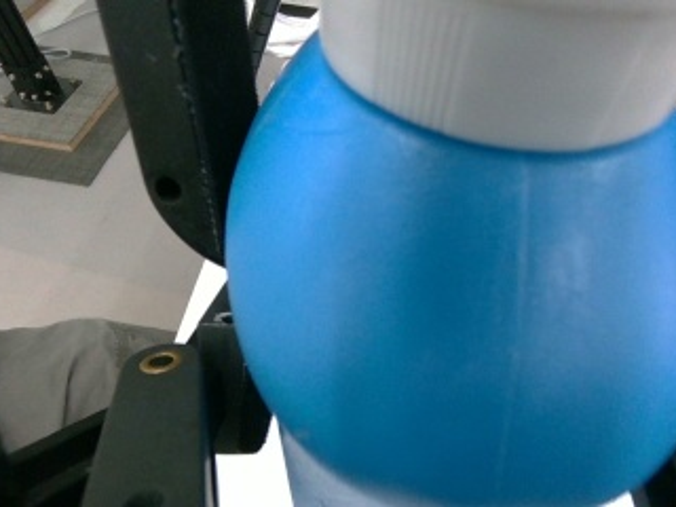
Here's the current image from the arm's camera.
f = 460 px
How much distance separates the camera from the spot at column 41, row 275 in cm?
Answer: The picture puts the spot at column 41, row 275 at a depth of 112.6 centimetres.
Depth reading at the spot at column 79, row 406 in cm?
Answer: Seen from the camera, the spot at column 79, row 406 lies at a depth of 37.9 centimetres.
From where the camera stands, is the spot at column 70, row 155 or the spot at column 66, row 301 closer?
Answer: Measured from the camera, the closer of the spot at column 70, row 155 and the spot at column 66, row 301 is the spot at column 66, row 301.
